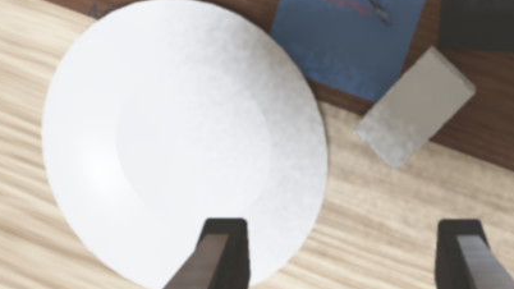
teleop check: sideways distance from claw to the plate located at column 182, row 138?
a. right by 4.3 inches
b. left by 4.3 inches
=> b
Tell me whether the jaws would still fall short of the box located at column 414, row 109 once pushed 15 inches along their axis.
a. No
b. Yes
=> a
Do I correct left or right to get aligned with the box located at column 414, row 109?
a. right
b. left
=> a
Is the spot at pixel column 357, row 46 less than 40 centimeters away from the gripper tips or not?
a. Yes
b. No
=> a
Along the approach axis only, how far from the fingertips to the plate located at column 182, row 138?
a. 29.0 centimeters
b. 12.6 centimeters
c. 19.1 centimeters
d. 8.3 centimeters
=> a
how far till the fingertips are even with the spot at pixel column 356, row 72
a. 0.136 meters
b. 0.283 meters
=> b
